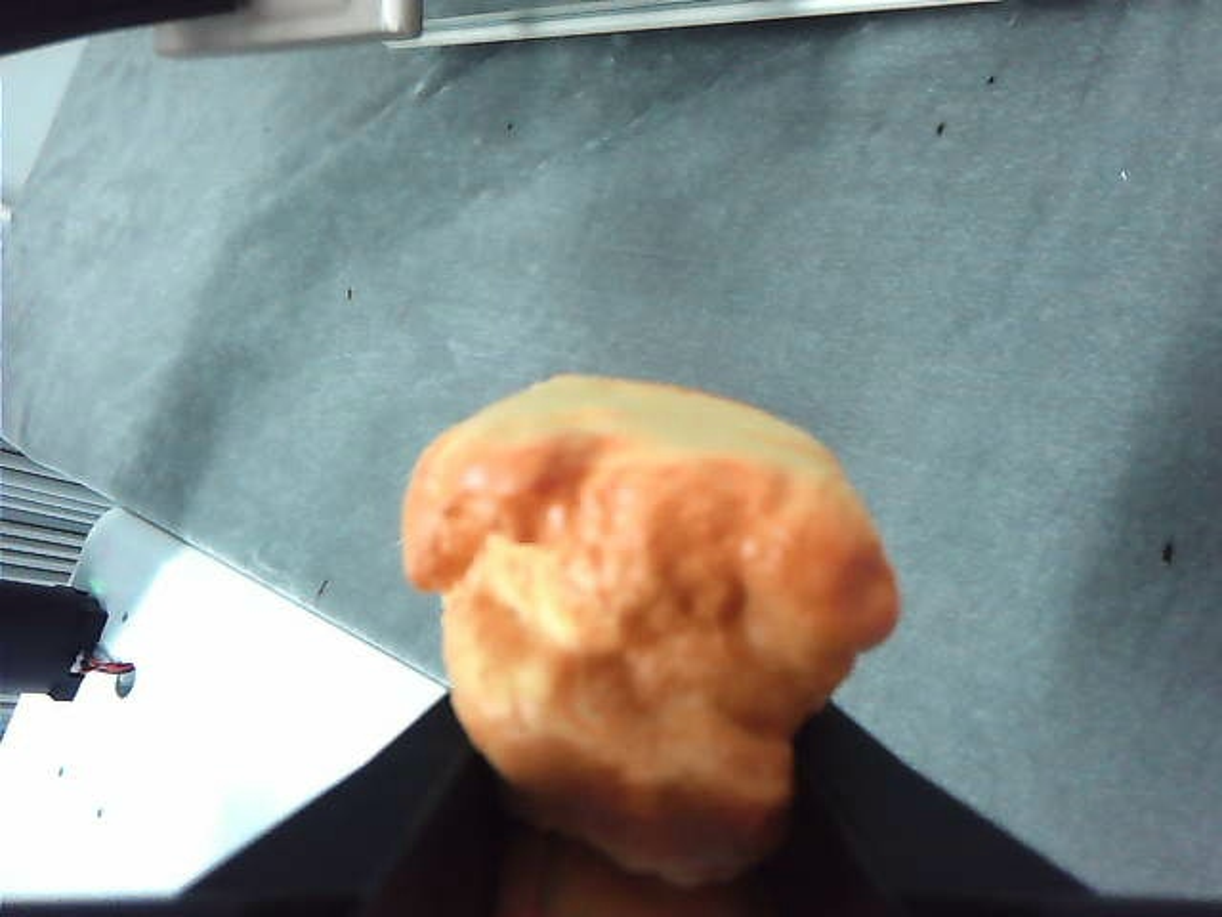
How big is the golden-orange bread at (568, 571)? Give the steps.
Actual span: about 4.7 cm
Edge pixels: (408, 482), (819, 710)
Span in the image = sqrt((819 - 408)^2 + (710 - 482)^2) = 470 px
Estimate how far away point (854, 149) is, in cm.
32.4
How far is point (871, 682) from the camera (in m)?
0.271
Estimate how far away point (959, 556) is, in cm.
26.7
